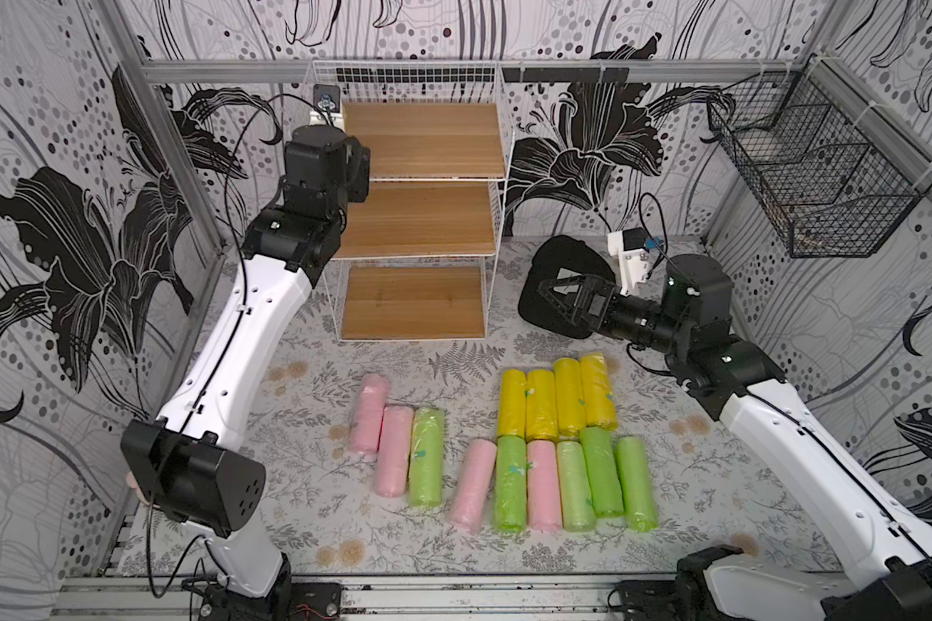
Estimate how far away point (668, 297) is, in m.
0.596
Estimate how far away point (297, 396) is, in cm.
98.4
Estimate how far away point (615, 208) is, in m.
1.219
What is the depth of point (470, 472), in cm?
85.8
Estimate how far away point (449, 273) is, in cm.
118.8
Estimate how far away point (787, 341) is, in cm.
101.9
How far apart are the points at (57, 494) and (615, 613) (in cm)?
83.3
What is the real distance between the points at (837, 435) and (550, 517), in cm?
52.5
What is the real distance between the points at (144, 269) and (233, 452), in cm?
67.0
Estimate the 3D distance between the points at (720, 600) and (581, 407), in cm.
34.9
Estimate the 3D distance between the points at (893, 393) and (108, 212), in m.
1.268
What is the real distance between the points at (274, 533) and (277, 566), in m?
0.191
